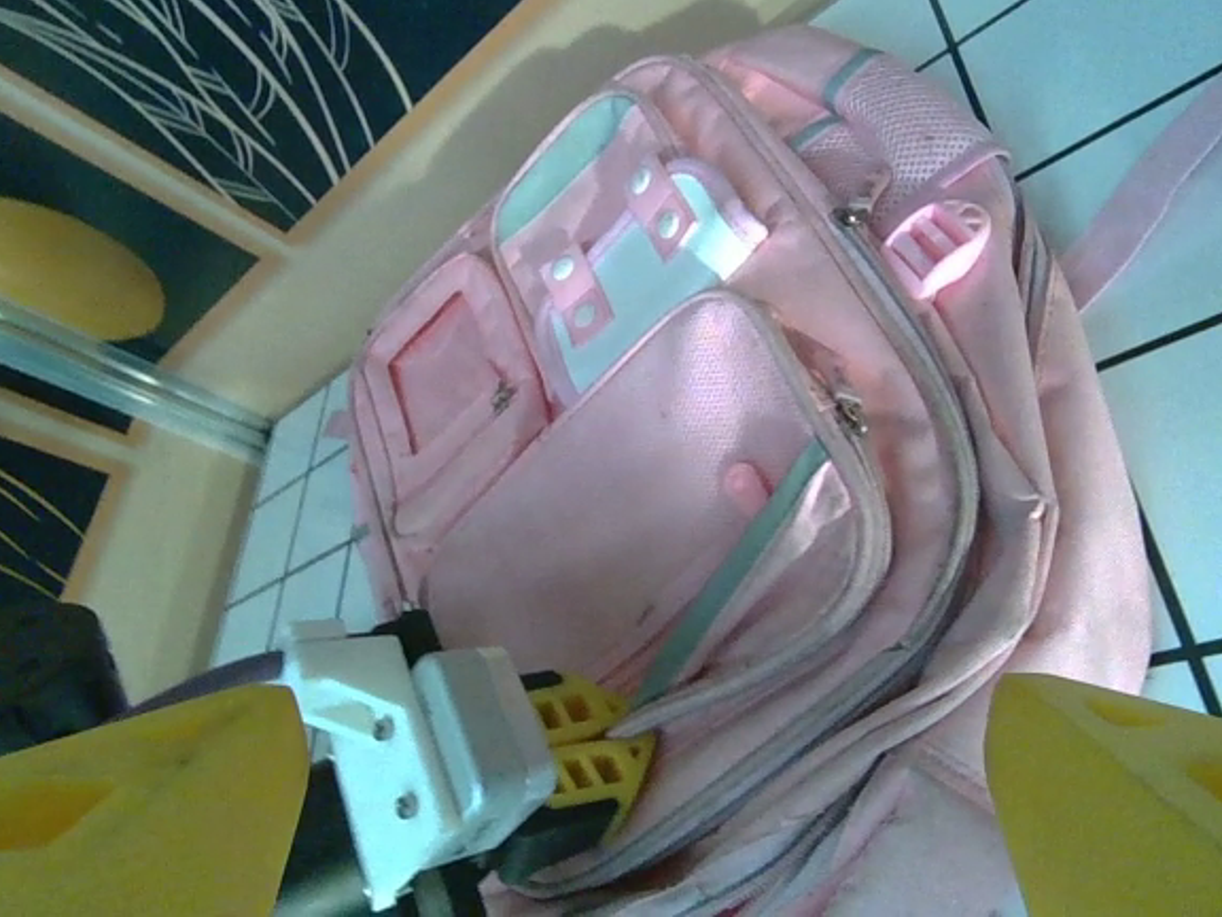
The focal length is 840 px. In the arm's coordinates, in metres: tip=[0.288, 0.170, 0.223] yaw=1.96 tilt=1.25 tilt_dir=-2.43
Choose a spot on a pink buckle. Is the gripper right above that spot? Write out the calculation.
Pink buckle: at (940, 238)
Where the gripper would land: (1115, 879)
Offset right in the image ≈ 0.011 m (measured in the arm's xy plane; from this camera angle, the point appears left of the landing spot)
Offset up in the image ≈ 0.196 m
Image right, in the arm's axes = (cos(yaw), sin(yaw)) = (cos(1.96), sin(1.96)) = (-0.379, 0.925)
Image up, in the arm's axes = (-sin(yaw), cos(yaw)) = (-0.925, -0.379)
Move = offset right × image right + offset up × image up = 0.011 × (-0.379, 0.925) + 0.196 × (-0.925, -0.379) = (-0.185, -0.064) m
New position = tip + move = (0.288, 0.170) + (-0.185, -0.064) = (0.103, 0.106) m
Distance to move = √((-0.185)² + (-0.064)²) = 0.196 m
Lined up (within 0.02 m)? 0.196 ≥ 0.02, so no
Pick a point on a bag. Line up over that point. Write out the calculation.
Bag: at (732, 427)
Where the gripper would land: (1115, 879)
Offset right in the image ≈ -0.079 m
Offset up in the image ≈ 0.158 m
Image right, in the arm's axes = (cos(yaw), sin(yaw)) = (cos(1.96), sin(1.96)) = (-0.379, 0.925)
Image up, in the arm's axes = (-sin(yaw), cos(yaw)) = (-0.925, -0.379)
Move = offset right × image right + offset up × image up = -0.079 × (-0.379, 0.925) + 0.158 × (-0.925, -0.379) = (-0.116, -0.133) m
New position = tip + move = (0.288, 0.170) + (-0.116, -0.133) = (0.172, 0.037) m
Distance to move = √((-0.116)² + (-0.133)²) = 0.176 m
Lined up already (within 0.02 m)? 0.176 ≥ 0.02, so no
